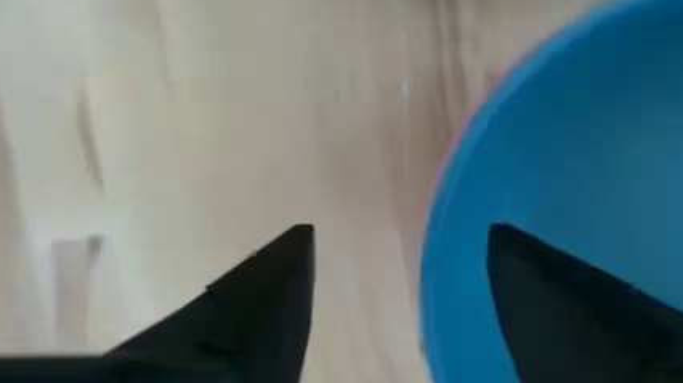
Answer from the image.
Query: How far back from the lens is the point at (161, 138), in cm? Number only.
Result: 25.3
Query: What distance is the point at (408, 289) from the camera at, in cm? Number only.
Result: 23.4
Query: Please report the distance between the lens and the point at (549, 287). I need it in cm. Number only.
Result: 8.0
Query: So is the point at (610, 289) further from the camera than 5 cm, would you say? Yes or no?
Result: yes
